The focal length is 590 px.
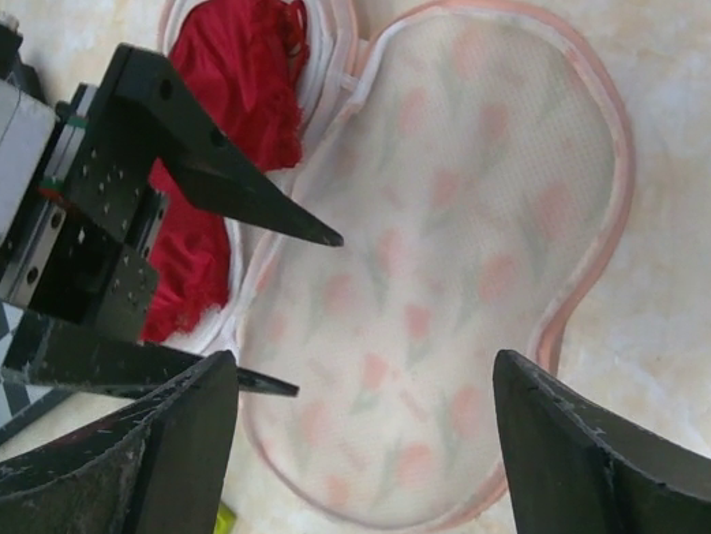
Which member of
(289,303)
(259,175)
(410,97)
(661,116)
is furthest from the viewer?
(289,303)

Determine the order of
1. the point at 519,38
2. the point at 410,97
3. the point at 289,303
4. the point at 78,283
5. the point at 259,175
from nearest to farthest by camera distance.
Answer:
the point at 78,283
the point at 259,175
the point at 519,38
the point at 410,97
the point at 289,303

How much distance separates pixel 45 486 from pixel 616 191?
0.282m

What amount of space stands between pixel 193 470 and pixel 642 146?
0.262m

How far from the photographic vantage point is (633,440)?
8.6cm

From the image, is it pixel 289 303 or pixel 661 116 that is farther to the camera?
pixel 289 303

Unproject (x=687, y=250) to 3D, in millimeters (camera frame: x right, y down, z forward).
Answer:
(157, -8, 271)

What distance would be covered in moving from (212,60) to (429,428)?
0.916 ft

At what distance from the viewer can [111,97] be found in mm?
203

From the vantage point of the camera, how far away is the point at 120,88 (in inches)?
8.00

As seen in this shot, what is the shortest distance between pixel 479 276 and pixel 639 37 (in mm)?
144

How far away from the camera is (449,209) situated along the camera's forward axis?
33.8 cm

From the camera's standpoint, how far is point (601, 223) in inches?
11.50

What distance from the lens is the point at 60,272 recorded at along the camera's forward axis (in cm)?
21.7

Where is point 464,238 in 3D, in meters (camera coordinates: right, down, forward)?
(0.062, -0.016, 0.333)

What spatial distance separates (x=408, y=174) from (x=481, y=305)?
0.294 feet

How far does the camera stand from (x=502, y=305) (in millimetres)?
319

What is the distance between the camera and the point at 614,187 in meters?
0.288

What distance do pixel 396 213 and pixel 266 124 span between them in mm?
96

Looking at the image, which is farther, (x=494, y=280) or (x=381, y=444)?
(x=381, y=444)

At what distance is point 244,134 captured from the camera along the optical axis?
0.386m

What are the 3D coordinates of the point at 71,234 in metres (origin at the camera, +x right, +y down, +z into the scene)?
(-0.102, -0.012, 0.216)

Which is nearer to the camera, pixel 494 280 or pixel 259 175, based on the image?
pixel 259 175
